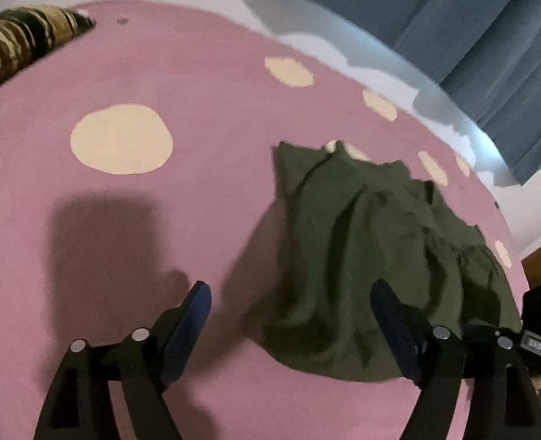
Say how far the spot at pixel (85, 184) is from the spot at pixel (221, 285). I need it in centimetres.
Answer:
13.3cm
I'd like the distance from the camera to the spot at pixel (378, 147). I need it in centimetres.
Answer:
38.5cm
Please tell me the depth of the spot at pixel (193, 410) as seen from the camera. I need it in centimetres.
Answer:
10.8cm
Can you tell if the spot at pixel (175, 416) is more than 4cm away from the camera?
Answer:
Yes
